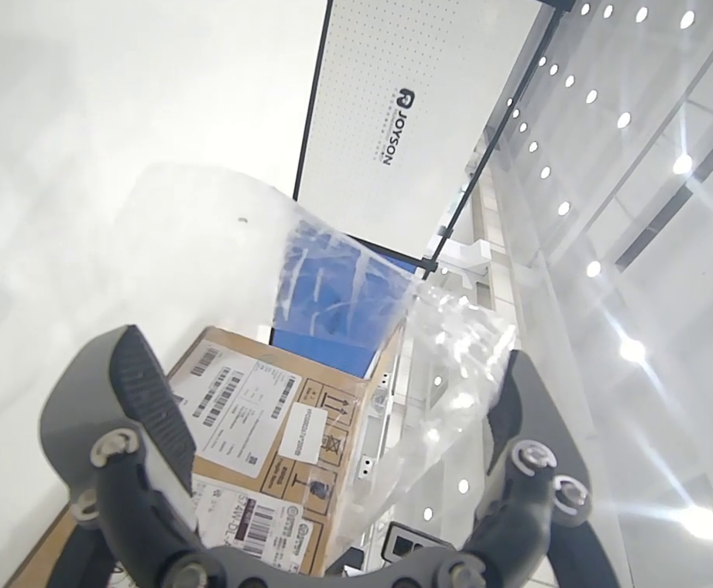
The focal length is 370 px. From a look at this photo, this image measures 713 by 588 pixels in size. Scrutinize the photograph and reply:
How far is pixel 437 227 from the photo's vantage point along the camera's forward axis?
2440 millimetres

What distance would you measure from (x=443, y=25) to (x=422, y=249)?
119.7 cm

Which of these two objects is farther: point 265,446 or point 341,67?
point 341,67

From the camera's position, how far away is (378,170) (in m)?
2.314

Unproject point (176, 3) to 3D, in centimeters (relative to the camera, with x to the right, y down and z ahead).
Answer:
(-8.1, -13.1, 16.9)

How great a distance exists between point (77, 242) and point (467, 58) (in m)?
2.185

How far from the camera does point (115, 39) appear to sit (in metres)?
0.141

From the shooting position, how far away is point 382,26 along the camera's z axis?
191.1 cm

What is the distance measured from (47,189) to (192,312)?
0.171 m

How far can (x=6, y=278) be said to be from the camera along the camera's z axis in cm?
12.3

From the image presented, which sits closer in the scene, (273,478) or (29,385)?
(29,385)

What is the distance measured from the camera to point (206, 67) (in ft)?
0.688

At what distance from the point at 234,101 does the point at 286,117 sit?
122 millimetres

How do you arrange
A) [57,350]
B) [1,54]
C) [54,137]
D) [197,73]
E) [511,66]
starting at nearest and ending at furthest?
1. [1,54]
2. [54,137]
3. [57,350]
4. [197,73]
5. [511,66]

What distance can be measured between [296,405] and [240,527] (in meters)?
0.104

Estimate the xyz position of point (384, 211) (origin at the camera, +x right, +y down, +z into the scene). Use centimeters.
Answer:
(17.7, -52.1, 245.0)

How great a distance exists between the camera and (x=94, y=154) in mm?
148

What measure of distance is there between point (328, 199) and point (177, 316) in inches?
90.40

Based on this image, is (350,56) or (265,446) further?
(350,56)

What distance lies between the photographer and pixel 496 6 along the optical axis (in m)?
1.777

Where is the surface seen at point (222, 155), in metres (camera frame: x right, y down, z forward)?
(-0.094, -0.097, 0.262)

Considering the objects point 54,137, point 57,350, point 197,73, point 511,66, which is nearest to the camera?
point 54,137

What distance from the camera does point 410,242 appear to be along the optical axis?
8.322 feet
